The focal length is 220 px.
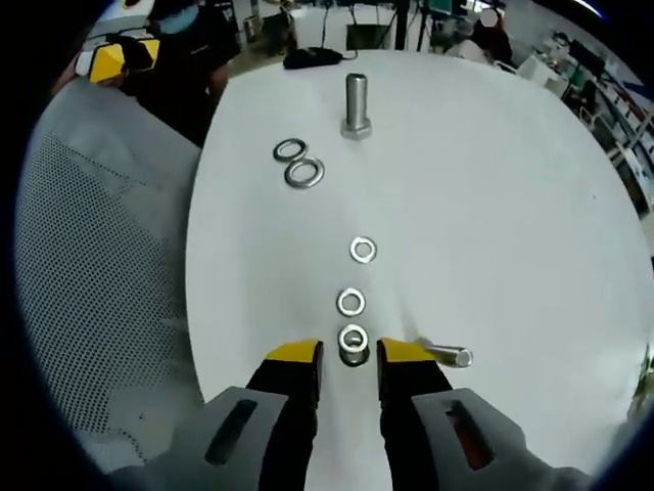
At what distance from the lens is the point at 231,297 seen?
14.6 centimetres

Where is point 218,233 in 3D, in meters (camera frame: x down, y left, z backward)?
(-0.010, 0.107, -0.168)

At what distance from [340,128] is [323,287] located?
0.169 m

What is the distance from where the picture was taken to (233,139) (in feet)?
0.725

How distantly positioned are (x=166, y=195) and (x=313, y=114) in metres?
0.197

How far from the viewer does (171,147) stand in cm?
17.9

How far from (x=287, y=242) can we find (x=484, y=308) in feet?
0.527

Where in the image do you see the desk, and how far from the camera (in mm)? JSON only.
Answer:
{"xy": [511, 205], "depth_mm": 166}

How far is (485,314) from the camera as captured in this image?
13.0 centimetres

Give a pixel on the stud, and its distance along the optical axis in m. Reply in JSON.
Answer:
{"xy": [356, 104], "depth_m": 0.168}

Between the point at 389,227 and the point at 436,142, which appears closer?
the point at 389,227

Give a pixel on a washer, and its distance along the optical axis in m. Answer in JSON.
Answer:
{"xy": [354, 339], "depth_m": 0.131}

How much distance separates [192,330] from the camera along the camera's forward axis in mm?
135

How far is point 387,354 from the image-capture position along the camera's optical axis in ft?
0.299

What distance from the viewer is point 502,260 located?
145 mm

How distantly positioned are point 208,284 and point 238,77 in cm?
45.3

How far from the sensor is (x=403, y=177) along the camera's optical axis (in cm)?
18.0

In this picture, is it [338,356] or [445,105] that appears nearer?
[338,356]

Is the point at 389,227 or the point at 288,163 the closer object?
the point at 389,227

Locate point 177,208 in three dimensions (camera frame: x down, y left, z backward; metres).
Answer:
(-0.040, 0.179, -0.187)
